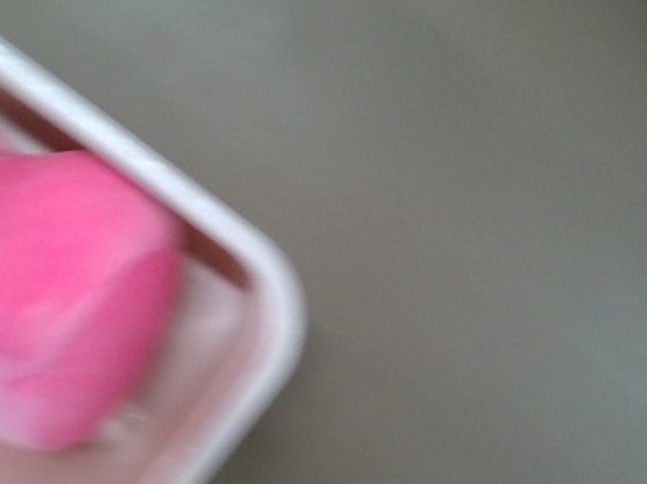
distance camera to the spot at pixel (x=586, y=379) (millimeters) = 535
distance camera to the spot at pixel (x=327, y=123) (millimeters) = 500
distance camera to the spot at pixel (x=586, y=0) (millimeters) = 518
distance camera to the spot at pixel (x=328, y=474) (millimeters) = 514
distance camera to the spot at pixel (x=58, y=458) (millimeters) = 485
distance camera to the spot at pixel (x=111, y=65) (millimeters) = 479
